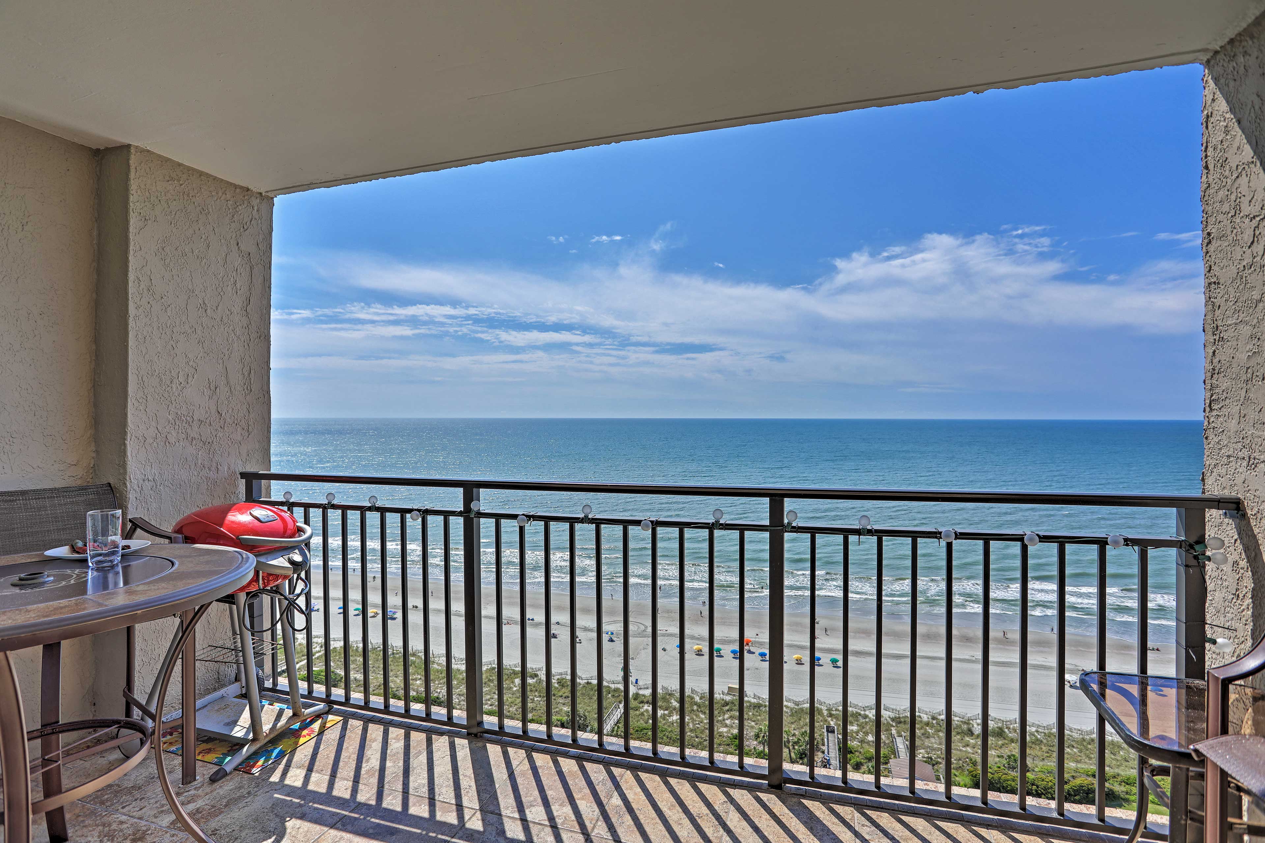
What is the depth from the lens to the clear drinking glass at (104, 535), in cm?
154.4
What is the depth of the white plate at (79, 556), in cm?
165.7
